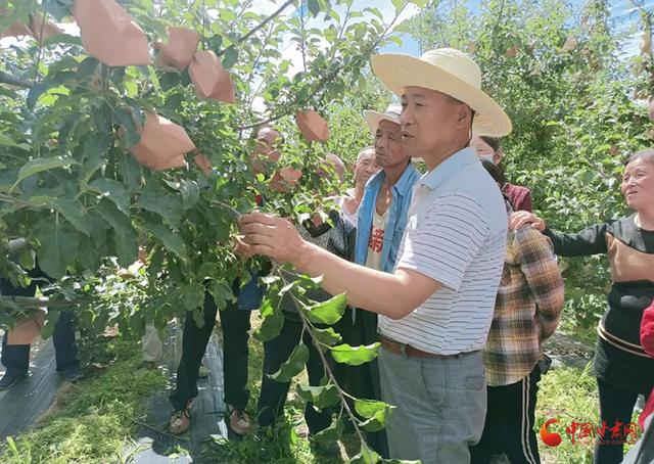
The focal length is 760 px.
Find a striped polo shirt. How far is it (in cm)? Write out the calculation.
Pixel: (452, 257)
Edge pixels: (439, 353), (466, 148)
Size in the image = sqrt((466 - 439)**2 + (353 - 148)**2) = 207 px
Actual size ~ 49.5 cm
Depth = focal length * actual size / size in the image = 760 * 49.5 / 207 = 181.7 cm
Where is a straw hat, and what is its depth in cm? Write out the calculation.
Pixel: (447, 82)
Edge pixels: (373, 56), (510, 120)
Size in the image = sqrt((510 - 373)**2 + (120 - 56)**2) = 151 px
Actual size ~ 38.5 cm
Depth = focal length * actual size / size in the image = 760 * 38.5 / 151 = 193.8 cm
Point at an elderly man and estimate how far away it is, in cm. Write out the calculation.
Pixel: (379, 242)
Edge pixels: (370, 445), (394, 104)
Size in the image = sqrt((394 - 370)**2 + (445 - 104)**2) = 342 px
Actual size ~ 123.4 cm
Depth = focal length * actual size / size in the image = 760 * 123.4 / 342 = 274.2 cm
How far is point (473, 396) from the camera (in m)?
1.951
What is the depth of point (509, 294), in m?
2.422
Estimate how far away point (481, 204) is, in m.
1.768
